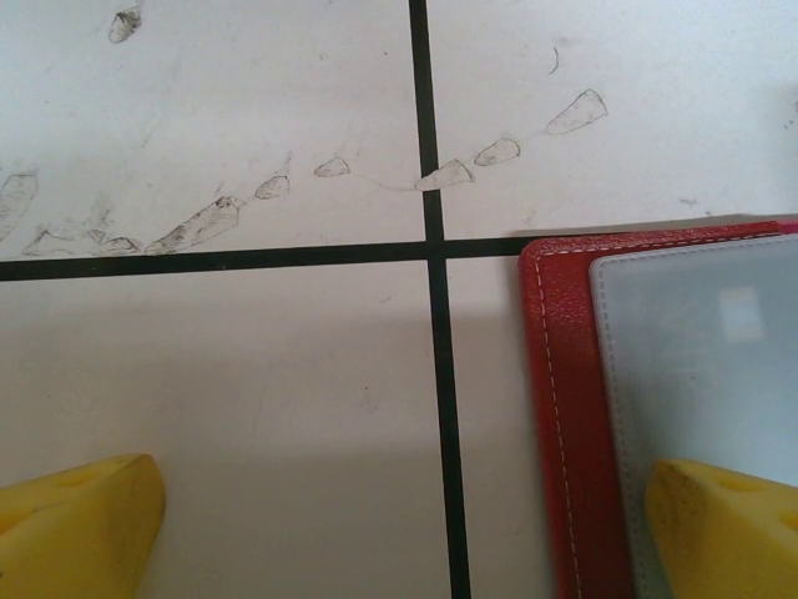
The small stitched folding wallet sits on which side of the fingers, left or right? -> right
The red stitched card holder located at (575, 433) sits on which side of the fingers, left or right? -> right
How far in front of the tool tip does the small stitched folding wallet sit along the gripper's axis, ignoring sideways offset in centimeters? Leave out the unit. -> 1.3
